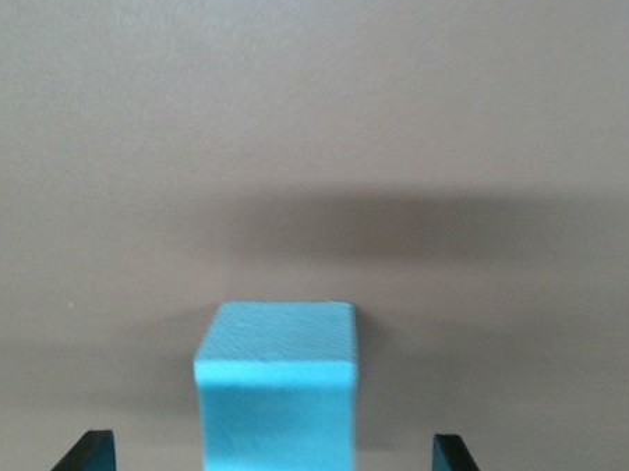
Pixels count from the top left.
[request] Tell me the along-axis distance from the gripper's tips to the blue block. In cm, please.
[reply] 3.5 cm
[request] From the jaws, how far left or right is the blue block in cm?
[reply] left: 0.3 cm
